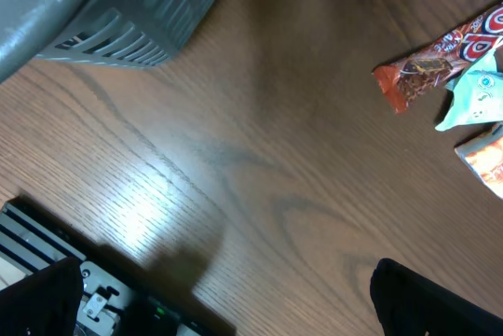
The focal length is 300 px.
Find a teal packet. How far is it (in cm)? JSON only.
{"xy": [487, 90], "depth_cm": 27.8}
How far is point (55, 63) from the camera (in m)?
0.317
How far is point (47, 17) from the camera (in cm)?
6.9
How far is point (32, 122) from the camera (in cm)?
32.8
